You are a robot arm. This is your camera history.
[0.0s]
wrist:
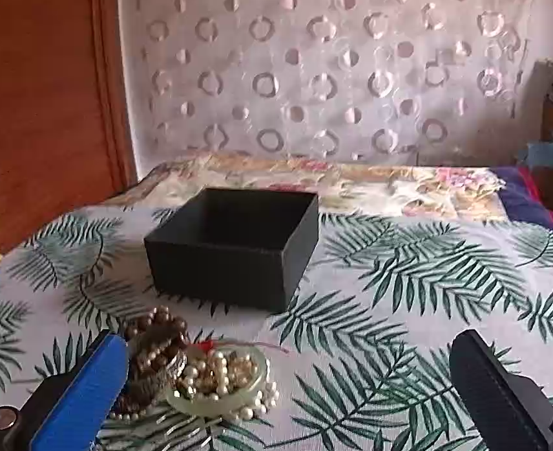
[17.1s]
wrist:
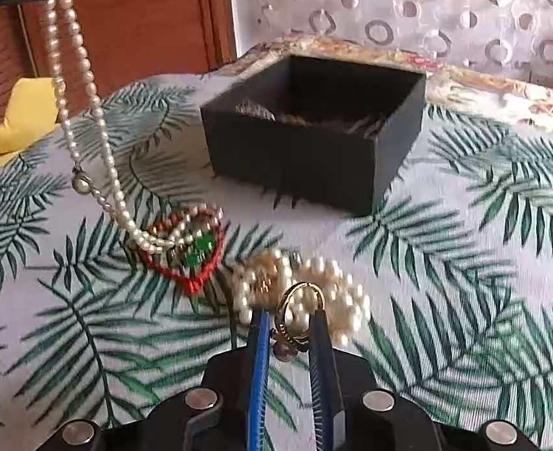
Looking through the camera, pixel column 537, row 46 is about 1.54 m away.
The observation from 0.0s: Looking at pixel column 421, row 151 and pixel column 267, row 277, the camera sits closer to pixel column 267, row 277.
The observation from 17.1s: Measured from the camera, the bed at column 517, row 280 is 0.19 m away.
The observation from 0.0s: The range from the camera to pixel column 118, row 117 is 1.43 m.
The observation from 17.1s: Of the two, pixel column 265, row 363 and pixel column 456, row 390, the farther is pixel column 456, row 390.
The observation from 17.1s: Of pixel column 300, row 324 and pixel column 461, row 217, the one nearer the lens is pixel column 300, row 324.
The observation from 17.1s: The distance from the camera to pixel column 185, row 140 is 0.35 m.
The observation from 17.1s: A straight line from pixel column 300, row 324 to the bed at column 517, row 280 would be 0.13 m long.
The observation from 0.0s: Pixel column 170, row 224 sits 0.37 m from the camera.
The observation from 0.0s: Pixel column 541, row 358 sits 0.23 m from the camera.
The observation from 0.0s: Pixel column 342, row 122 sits 2.14 m from the camera.
